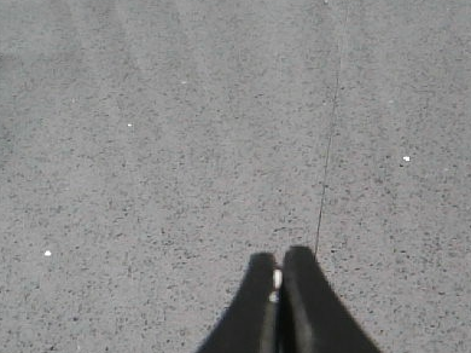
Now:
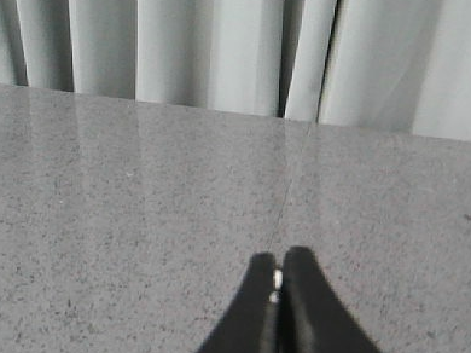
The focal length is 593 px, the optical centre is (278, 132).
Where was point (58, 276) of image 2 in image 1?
[146, 206]
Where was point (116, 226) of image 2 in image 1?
[184, 144]
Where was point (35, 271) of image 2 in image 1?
[126, 204]
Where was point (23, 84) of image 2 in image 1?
out of view
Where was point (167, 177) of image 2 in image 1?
[219, 78]
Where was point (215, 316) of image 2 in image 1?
[291, 225]
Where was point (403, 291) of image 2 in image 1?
[464, 171]
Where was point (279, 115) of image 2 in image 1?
out of view
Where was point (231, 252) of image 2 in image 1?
[294, 154]
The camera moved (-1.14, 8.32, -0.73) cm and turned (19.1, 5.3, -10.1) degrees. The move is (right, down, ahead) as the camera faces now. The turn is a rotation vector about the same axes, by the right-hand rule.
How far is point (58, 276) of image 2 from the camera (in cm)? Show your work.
Match in image 1: (146, 206)
Lens distortion: small
With the camera's turn undone = (146, 206) rotated by (-19.1, -5.3, 10.1) degrees = (39, 394)
Shift in y = 394 − 276 = 118 px
Pixels from centre = 394 − 132 = 262 px
Depth = (focal length × move down − pixels from centre × move ahead) ÷ shift = (593 × 8.32 − 262 × (-0.73)) ÷ 118 = (4933.76 − (-191.26)) ÷ 118 = 5125.02 ÷ 118 = 43.4 cm
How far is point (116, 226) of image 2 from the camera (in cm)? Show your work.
Match in image 1: (184, 144)
Lens distortion: small
With the camera's turn undone = (184, 144) rotated by (-19.1, -5.3, 10.1) degrees = (100, 328)
Shift in y = 328 − 226 = 102 px
Pixels from centre = 328 − 132 = 196 px
Depth = (focal length × move down − pixels from centre × move ahead) ÷ shift = (593 × 8.32 − 196 × (-0.73)) ÷ 102 = (4933.76 − (-143.08)) ÷ 102 = 5076.84 ÷ 102 = 49.8 cm
